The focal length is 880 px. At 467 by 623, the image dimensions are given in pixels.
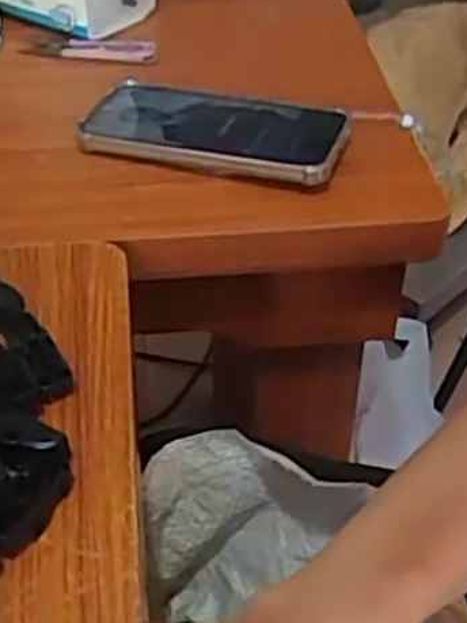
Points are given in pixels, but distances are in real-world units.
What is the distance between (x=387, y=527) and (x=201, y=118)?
360 millimetres

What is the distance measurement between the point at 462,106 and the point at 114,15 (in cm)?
71.1

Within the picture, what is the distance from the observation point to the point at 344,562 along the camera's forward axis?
0.925 ft

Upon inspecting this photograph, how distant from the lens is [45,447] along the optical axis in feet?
1.236

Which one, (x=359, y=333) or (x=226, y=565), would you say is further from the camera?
(x=359, y=333)

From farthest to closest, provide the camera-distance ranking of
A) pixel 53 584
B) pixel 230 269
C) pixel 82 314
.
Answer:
pixel 230 269
pixel 82 314
pixel 53 584

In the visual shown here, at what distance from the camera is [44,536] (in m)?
0.359

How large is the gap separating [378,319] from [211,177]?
0.487ft

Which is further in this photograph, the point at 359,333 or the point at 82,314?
the point at 359,333

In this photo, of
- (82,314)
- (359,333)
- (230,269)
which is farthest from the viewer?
(359,333)

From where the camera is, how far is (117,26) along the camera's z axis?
28.05 inches

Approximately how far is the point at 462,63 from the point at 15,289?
102.6 cm

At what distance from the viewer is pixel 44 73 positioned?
26.56 inches

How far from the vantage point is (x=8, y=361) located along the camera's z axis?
41.7cm

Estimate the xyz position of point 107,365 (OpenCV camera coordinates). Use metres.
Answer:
(-0.061, 0.027, 0.436)

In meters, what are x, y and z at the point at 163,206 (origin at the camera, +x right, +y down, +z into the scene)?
(-0.041, -0.062, 0.545)

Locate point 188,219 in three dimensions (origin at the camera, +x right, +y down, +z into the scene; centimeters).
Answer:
(-2.6, -5.4, 53.3)

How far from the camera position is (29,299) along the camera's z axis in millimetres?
467

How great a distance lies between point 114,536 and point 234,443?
4.68 inches

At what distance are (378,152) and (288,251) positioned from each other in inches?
4.14

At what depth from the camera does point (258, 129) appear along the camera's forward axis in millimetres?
574

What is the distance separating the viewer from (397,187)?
22.33 inches
